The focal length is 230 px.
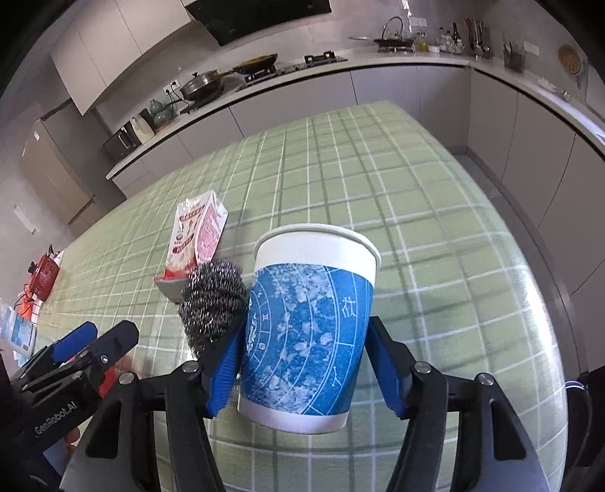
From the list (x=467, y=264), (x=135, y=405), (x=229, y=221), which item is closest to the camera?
(x=135, y=405)

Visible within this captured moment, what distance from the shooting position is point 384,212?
0.18 m

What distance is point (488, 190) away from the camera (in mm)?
1103

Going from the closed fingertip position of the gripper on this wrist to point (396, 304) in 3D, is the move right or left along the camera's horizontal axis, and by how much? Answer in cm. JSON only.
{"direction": "right", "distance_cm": 5.7}

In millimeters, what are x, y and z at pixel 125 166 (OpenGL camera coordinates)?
(-1456, 772, -1367)

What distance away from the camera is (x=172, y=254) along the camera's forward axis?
19.2cm

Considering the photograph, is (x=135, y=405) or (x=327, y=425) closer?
(x=135, y=405)

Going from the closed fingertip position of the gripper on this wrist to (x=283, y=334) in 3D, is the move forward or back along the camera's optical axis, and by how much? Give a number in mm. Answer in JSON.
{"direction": "back", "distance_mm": 43}

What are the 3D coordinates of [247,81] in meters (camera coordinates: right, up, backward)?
(-0.369, 1.177, -1.159)

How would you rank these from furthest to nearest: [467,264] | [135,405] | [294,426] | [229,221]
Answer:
[229,221] > [467,264] > [294,426] > [135,405]

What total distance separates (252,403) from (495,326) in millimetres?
142

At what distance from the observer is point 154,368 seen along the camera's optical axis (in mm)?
157

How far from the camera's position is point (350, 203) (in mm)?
195

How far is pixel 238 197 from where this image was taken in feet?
0.83

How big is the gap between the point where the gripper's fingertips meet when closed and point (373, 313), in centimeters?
4.3

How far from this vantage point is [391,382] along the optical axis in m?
0.07

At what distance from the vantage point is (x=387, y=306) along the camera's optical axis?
13.6cm

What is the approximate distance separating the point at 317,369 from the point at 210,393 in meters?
0.04

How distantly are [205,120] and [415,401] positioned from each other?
160.9 cm

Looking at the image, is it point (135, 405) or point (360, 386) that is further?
point (360, 386)

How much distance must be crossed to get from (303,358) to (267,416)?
29mm

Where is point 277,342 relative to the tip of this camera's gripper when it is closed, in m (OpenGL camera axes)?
(-0.011, 0.005, 0.043)

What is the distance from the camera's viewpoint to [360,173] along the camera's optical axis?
0.22 meters

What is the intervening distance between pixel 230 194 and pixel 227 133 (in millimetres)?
1327

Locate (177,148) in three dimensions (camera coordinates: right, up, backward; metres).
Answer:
(-0.884, 0.788, -1.328)

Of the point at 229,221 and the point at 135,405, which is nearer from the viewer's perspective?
the point at 135,405

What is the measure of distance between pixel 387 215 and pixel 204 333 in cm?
15.8
